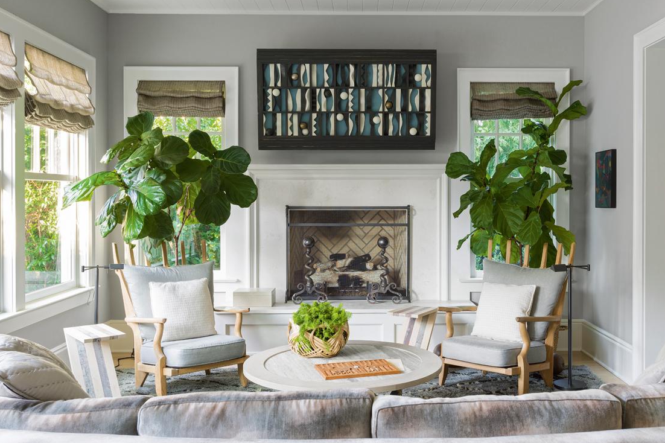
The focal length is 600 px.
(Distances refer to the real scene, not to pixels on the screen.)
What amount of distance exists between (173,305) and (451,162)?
2.36 meters

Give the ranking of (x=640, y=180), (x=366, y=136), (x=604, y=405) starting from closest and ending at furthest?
(x=604, y=405)
(x=640, y=180)
(x=366, y=136)

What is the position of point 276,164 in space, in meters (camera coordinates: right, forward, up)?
(-0.48, 5.25, 0.50)

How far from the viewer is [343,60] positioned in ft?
16.5

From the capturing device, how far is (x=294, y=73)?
5071mm

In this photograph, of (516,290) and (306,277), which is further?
(306,277)

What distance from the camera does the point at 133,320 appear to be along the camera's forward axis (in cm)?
409

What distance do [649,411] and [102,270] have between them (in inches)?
177

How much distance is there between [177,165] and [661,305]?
3.53m

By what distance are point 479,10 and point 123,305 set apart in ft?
13.2

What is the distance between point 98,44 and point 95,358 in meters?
2.81

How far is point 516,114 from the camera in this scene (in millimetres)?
5216

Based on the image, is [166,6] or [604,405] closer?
[604,405]

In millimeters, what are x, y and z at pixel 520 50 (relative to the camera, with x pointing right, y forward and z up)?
(1642, 5235, 1489)

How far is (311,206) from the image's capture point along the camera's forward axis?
529 centimetres

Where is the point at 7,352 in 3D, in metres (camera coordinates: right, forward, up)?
(-1.03, 1.94, -0.42)

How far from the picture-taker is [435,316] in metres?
4.54

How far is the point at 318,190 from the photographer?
5285mm

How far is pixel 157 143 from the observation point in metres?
4.21

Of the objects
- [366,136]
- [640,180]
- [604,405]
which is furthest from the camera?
[366,136]

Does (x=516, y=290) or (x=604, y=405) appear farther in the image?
(x=516, y=290)

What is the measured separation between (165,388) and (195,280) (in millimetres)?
794

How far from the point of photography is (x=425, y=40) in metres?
5.24
